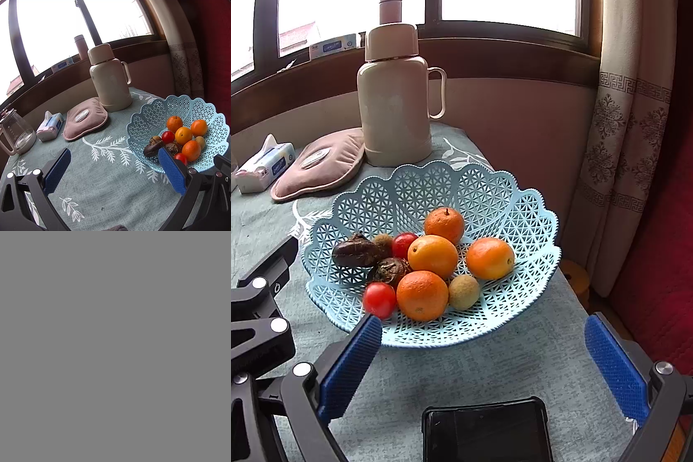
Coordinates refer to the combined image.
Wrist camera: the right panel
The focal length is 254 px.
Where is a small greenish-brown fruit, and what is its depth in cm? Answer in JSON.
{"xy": [464, 291], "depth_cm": 19.1}
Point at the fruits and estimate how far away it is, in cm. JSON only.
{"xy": [432, 256], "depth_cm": 19.8}
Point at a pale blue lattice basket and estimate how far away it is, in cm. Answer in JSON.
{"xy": [513, 217], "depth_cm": 25.2}
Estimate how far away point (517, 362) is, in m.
0.166
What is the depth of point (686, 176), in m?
0.607
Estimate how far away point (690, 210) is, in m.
0.615
